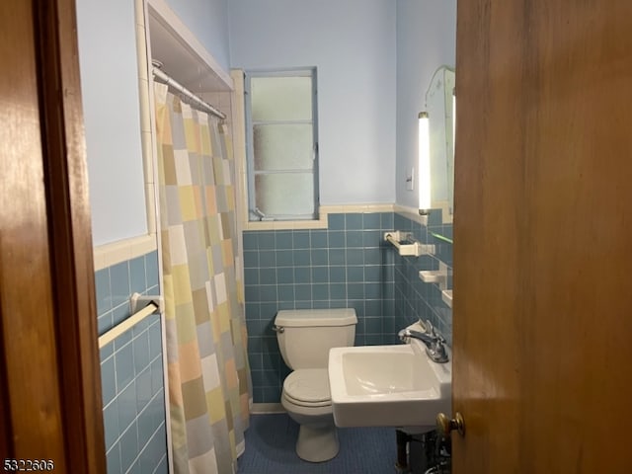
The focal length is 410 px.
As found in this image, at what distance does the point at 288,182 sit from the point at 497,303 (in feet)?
7.09

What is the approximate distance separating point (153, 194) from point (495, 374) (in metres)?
1.08

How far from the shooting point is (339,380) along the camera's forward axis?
1.48 metres

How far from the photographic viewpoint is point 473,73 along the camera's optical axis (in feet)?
2.60

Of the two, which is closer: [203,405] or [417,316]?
[203,405]

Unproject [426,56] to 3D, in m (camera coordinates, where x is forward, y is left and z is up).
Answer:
(1.81, -0.48, 0.79)

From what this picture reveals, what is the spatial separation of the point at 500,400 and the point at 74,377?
65 centimetres

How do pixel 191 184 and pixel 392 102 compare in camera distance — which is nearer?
pixel 191 184

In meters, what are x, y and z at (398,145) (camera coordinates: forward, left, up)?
(2.50, -0.50, 0.55)

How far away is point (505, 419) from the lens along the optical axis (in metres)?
0.67

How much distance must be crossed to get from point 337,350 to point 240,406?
2.99ft

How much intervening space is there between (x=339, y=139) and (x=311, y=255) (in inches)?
29.4

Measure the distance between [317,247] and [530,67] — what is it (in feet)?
6.92

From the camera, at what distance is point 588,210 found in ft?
1.48

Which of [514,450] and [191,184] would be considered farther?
[191,184]

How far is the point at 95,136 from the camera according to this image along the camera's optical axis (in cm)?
101

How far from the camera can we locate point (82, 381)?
1.91 ft

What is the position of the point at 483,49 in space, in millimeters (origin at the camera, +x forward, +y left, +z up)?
(738, -298, 334)

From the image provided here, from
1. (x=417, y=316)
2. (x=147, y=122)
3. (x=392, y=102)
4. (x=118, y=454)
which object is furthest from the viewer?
(x=392, y=102)

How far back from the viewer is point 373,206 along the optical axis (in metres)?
2.61

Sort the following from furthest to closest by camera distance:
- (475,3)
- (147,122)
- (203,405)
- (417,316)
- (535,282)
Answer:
(417,316)
(203,405)
(147,122)
(475,3)
(535,282)

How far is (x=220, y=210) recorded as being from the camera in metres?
2.16

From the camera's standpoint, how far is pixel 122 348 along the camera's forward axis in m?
1.09
